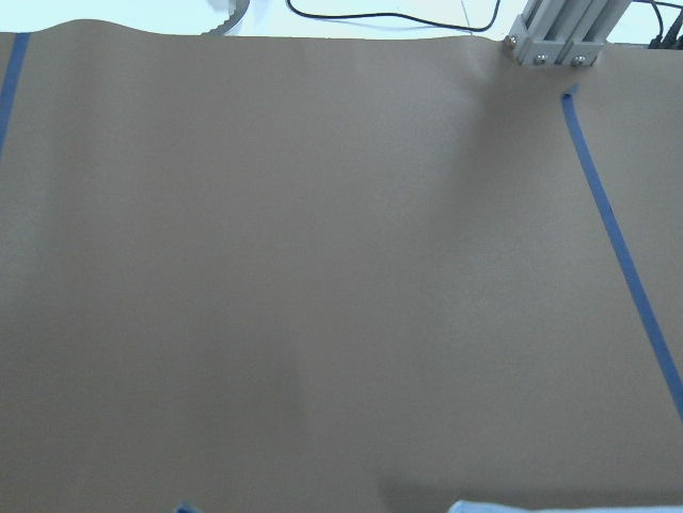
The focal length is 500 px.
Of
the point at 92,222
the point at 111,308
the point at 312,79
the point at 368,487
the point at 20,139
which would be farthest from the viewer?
the point at 312,79

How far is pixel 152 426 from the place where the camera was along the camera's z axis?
25.0cm

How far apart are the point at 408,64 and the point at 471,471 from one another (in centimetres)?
28.9

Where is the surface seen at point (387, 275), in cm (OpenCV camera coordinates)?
(2.8, 1.0, 30.2)

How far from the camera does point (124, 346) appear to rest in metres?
0.266

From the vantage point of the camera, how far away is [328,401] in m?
0.265

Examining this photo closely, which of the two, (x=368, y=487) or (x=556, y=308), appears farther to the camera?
(x=556, y=308)

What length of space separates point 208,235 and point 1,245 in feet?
0.380

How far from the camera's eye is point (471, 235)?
1.051ft

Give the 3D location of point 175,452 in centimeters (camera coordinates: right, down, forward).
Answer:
(-8.2, 9.6, 24.6)

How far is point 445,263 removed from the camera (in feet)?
1.015

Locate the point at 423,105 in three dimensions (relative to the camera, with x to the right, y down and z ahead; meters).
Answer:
(0.060, -0.113, 0.366)

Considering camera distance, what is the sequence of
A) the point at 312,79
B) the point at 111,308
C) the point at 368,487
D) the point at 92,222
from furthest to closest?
the point at 312,79, the point at 92,222, the point at 111,308, the point at 368,487

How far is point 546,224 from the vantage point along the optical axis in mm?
330

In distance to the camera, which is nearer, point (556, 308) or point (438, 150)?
point (556, 308)

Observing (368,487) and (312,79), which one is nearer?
(368,487)

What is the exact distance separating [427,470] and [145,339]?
164 mm

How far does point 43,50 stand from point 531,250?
365 millimetres

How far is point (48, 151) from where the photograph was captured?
315 millimetres

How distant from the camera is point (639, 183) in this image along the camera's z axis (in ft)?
1.166

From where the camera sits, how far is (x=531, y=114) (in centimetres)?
37.3

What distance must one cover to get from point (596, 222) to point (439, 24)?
34.6 cm

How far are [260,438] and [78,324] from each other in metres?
0.117
